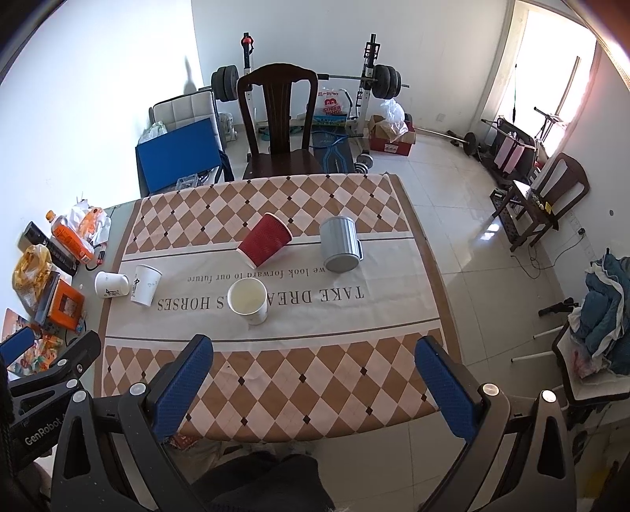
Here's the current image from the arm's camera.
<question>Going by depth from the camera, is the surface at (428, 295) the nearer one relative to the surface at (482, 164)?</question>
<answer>Yes</answer>
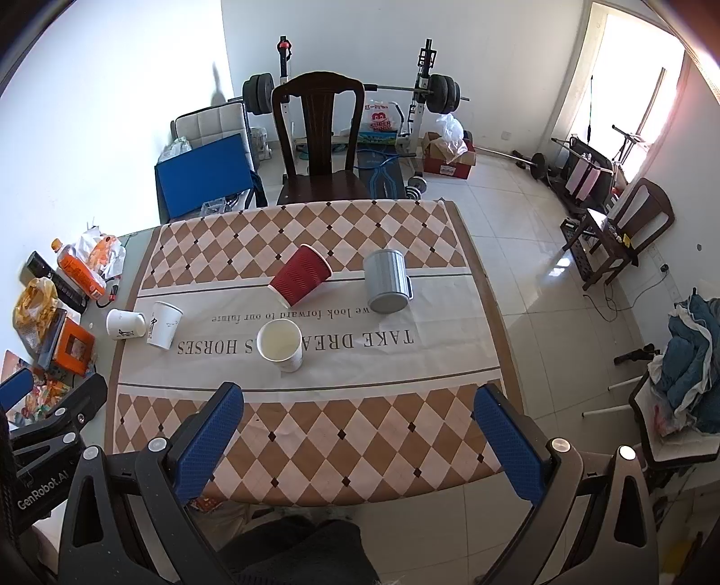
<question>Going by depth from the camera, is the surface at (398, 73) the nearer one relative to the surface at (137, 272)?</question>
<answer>No</answer>
